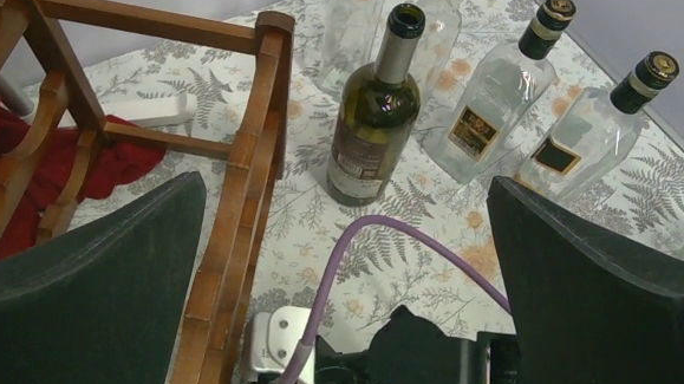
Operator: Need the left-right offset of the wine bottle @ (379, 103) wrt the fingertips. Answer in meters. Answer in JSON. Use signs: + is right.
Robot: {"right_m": 0.023}
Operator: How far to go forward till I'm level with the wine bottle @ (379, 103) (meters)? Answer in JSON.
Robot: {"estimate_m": 0.217}
